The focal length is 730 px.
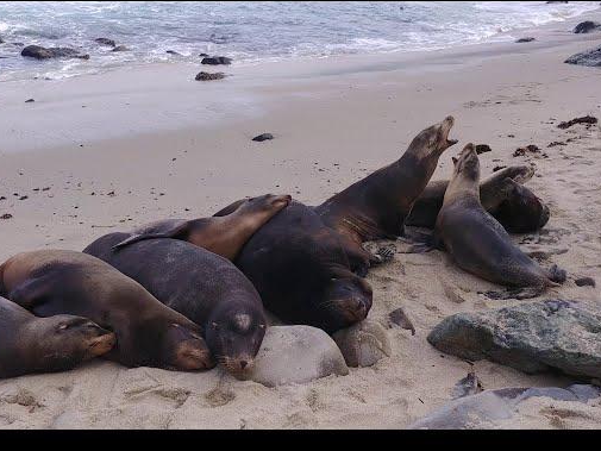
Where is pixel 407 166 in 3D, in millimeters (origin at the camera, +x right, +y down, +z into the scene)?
(954, -531, 6519)

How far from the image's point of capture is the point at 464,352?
4.18 meters

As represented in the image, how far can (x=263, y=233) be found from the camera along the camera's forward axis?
5.28 meters

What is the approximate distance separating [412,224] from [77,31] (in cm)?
1671

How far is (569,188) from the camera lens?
697cm

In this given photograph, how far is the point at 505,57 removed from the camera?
15.5 m

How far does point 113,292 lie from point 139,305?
0.63ft

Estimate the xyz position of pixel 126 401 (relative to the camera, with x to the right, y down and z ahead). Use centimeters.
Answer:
(-89, 90, 369)

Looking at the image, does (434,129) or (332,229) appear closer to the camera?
(332,229)

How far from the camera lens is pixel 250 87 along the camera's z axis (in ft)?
41.5

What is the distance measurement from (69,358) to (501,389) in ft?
7.58

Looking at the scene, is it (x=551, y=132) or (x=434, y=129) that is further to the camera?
(x=551, y=132)

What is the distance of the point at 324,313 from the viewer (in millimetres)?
4525

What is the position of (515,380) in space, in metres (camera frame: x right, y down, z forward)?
(1.14, 0.82, 3.89)

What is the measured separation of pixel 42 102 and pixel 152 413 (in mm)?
9172

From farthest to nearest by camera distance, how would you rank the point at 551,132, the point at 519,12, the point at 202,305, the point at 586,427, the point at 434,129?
the point at 519,12 > the point at 551,132 > the point at 434,129 > the point at 202,305 > the point at 586,427

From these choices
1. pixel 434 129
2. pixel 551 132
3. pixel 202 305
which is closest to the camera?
pixel 202 305

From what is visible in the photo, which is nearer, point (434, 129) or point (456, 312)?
point (456, 312)

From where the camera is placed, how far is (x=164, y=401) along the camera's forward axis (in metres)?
3.71

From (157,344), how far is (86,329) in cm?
41

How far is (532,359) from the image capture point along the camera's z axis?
3892mm

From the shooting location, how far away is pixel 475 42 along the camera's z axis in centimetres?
1913

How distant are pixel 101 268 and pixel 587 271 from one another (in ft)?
11.0
